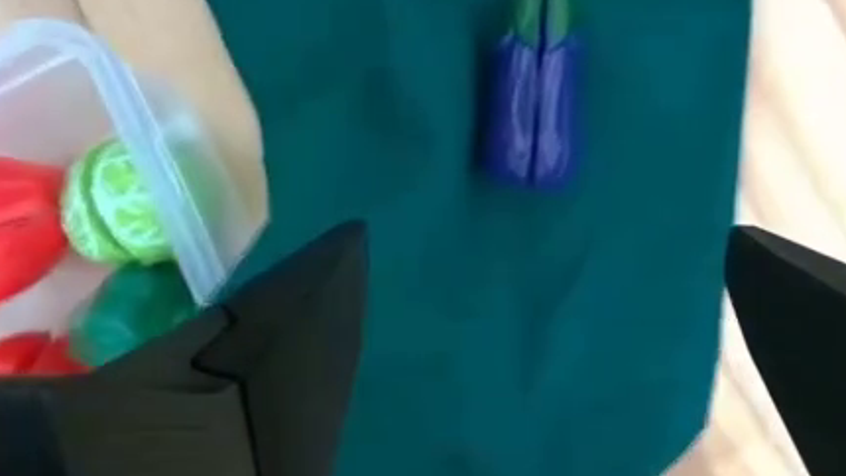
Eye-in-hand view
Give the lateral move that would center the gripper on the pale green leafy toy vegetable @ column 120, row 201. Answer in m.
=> Around 0.138 metres left.
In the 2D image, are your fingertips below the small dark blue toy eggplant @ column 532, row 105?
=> Yes.
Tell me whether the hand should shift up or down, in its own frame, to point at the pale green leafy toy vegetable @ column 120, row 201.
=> In the gripper's frame, pointing straight at the pale green leafy toy vegetable @ column 120, row 201 requires the gripper to move down.
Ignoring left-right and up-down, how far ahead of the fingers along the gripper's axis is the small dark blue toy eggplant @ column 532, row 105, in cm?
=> About 11.3 centimetres, forward only.
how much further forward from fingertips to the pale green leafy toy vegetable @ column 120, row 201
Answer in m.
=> The pale green leafy toy vegetable @ column 120, row 201: 0.109 metres.
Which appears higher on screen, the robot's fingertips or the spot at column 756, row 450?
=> In the photo, the robot's fingertips appear higher than the spot at column 756, row 450.
